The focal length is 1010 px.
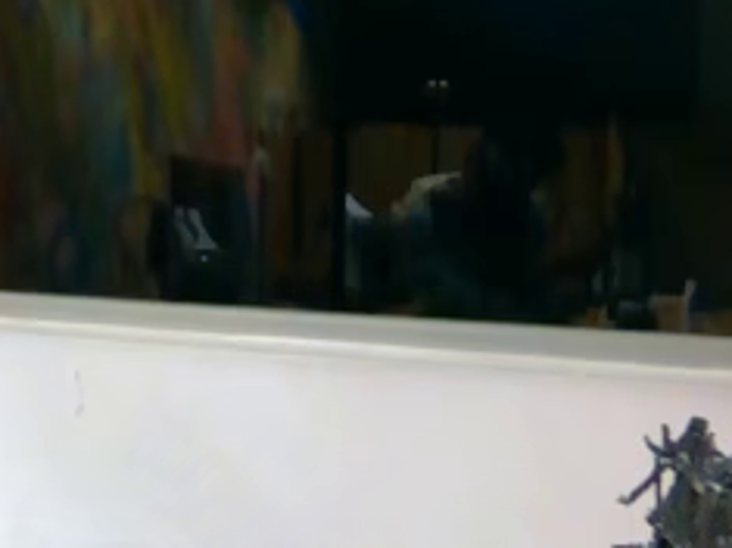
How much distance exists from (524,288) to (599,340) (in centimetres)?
7.3

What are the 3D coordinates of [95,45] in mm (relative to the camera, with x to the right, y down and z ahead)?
(-239, -204, 866)

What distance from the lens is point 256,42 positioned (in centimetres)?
85.2

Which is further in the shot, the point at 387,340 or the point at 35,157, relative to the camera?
the point at 35,157

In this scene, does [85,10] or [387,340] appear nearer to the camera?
[387,340]

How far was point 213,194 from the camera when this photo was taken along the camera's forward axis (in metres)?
0.865

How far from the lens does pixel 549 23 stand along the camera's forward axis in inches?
32.65

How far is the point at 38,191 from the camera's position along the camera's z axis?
88.0 centimetres

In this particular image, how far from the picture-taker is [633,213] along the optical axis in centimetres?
83.3

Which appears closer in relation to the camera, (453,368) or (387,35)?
(453,368)

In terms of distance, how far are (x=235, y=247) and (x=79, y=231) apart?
0.471ft

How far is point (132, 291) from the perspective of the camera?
0.875m

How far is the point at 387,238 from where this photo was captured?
85.3 centimetres

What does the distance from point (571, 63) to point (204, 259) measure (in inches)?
13.14

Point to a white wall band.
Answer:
(232,512)

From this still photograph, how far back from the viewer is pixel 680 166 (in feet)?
2.714

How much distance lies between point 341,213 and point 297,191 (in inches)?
1.60

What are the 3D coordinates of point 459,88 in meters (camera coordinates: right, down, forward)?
(0.071, -0.149, 0.841)
